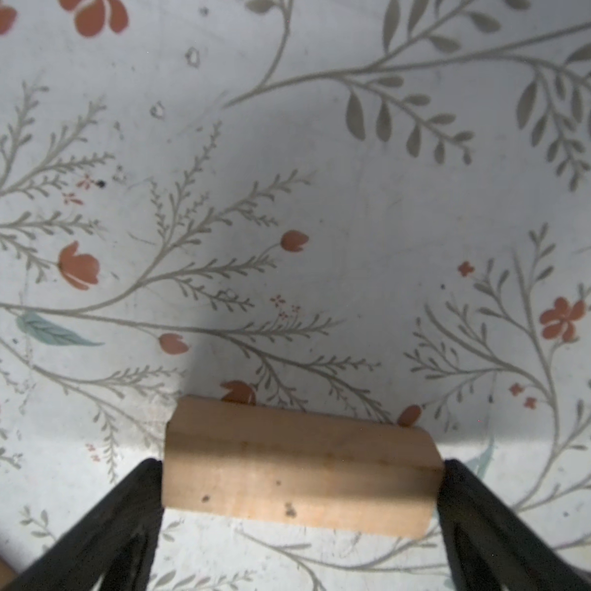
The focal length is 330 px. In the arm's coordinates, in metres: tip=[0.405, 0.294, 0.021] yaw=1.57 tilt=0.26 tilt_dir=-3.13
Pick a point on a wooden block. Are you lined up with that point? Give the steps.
Wooden block: at (280, 444)
Spot straight below the gripper: (298, 477)
Offset right in the image ≈ -0.004 m
Offset up in the image ≈ 0.012 m
Image right, in the arm's axes = (cos(yaw), sin(yaw)) = (cos(1.57), sin(1.57)) = (0.001, 1.000)
Image up, in the arm's axes = (-sin(yaw), cos(yaw)) = (-1.000, 0.001)
Move = offset right × image right + offset up × image up = -0.004 × (0.001, 1.000) + 0.012 × (-1.000, 0.001) = (-0.012, -0.004) m
Target = tip + move = (0.405, 0.294) + (-0.012, -0.004) = (0.393, 0.290) m
Distance to move = √((-0.012)² + (-0.004)²) = 0.013 m
Lined up (within 0.02 m)? 0.013 < 0.02, so yes
